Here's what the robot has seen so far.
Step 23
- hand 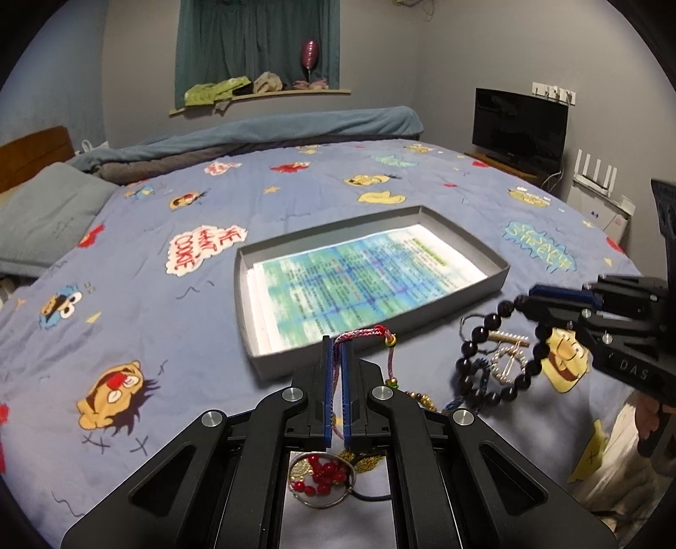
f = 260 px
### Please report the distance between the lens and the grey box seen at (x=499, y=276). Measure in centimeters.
25.4 centimeters

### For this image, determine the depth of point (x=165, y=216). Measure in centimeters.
51.8 centimeters

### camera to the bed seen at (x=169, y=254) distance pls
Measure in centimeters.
37.9 centimeters

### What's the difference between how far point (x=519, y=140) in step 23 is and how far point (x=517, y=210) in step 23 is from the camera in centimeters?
64.9 centimeters

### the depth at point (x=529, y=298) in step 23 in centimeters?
14.2 centimeters

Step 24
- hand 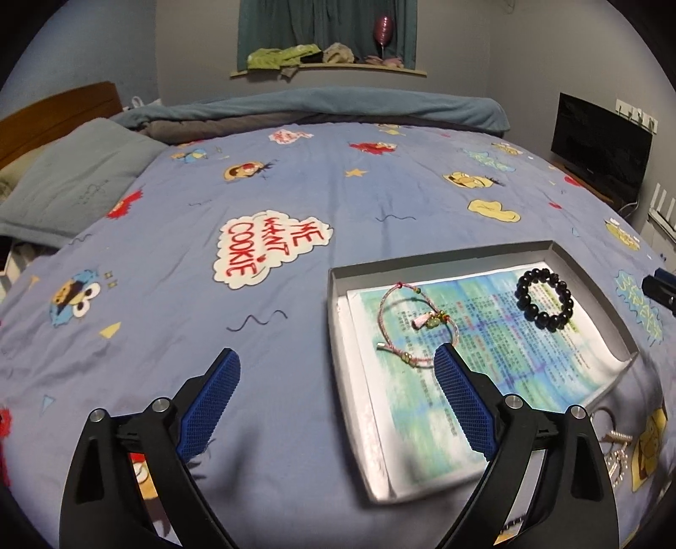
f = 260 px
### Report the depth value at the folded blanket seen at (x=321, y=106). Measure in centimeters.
86.8 centimeters

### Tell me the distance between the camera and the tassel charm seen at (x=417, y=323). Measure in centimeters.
21.3 centimeters

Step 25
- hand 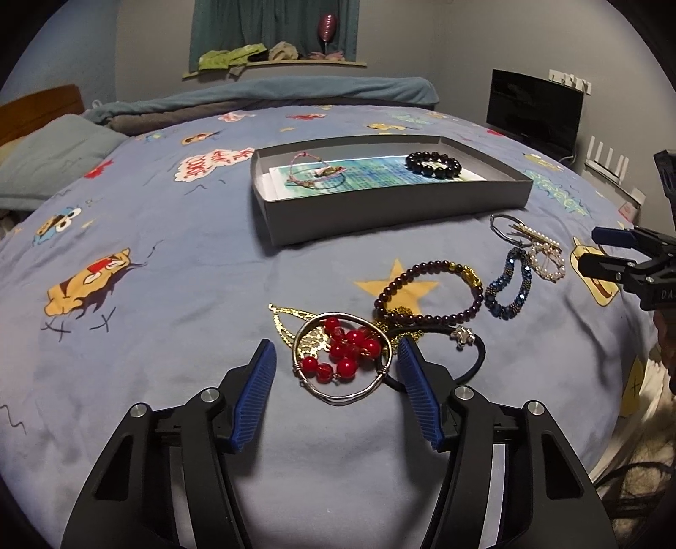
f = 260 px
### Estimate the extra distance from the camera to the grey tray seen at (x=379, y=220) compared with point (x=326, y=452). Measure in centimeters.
10.2 centimeters

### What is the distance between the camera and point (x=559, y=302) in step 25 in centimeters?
14.6 centimeters

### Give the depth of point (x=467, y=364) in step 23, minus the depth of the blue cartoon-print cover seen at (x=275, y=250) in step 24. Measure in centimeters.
-11.8 centimeters

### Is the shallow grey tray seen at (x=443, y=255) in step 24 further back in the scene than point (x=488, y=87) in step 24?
nope

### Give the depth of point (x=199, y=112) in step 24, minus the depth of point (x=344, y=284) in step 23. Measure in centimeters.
47.7 centimeters

